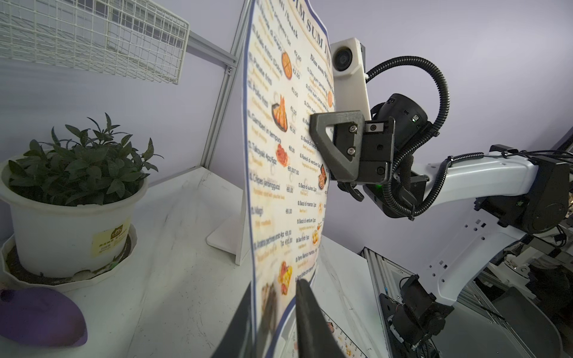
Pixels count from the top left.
Does pushing the gripper 7.7 centimeters ahead make its fingertips undershoot the potted plant at x=72, y=189?
yes
Please state whether the menu at x=287, y=86 is down or up from the potted plant at x=72, y=189 in the image frame.
up
In the photo, is the potted plant at x=72, y=189 right or left of the menu at x=287, y=86?
left
